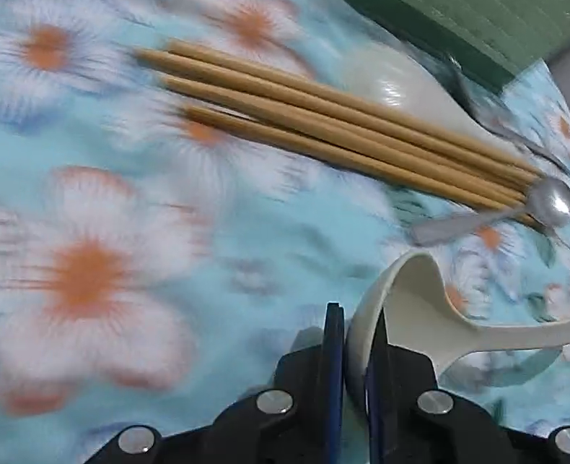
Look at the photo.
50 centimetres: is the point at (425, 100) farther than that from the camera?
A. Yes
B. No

B

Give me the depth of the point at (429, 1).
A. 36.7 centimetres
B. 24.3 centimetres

B

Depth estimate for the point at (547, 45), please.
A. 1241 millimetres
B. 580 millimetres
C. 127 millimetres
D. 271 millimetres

D

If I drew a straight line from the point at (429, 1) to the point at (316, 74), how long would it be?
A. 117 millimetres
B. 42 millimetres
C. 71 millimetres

A

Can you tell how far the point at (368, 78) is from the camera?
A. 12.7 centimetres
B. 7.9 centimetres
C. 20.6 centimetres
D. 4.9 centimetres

C

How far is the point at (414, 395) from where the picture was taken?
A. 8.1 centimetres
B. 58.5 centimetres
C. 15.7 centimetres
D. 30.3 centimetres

A

